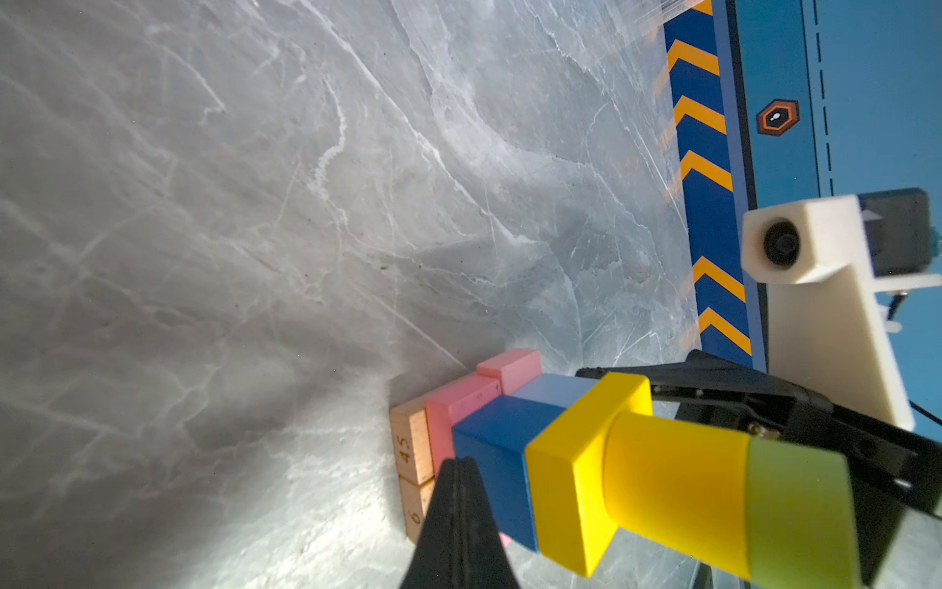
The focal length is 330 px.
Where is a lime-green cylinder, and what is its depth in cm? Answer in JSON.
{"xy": [800, 509], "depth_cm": 6.7}
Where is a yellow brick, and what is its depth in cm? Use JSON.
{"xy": [570, 459], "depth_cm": 8.4}
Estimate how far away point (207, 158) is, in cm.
9.7
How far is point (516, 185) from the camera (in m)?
0.201
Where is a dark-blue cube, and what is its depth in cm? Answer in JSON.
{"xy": [499, 433], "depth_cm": 10.4}
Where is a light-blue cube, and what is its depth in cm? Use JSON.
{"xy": [551, 388], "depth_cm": 13.2}
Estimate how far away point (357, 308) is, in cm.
12.6
